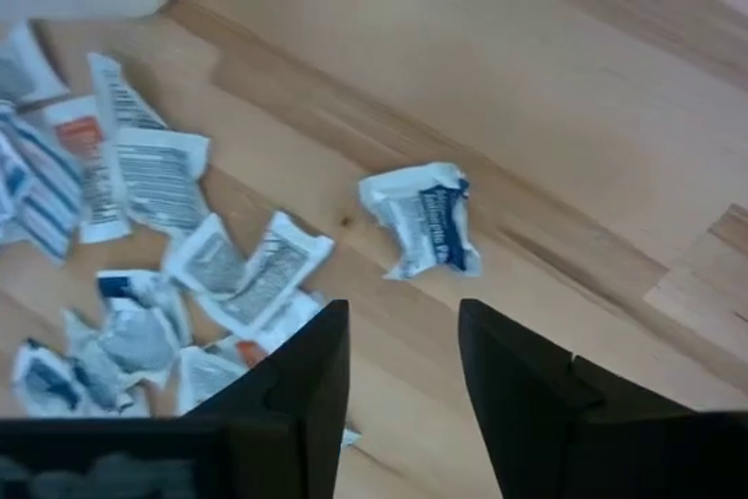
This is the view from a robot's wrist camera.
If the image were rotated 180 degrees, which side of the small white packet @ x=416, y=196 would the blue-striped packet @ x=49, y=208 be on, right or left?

right

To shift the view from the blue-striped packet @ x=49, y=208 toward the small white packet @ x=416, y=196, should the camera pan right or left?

right

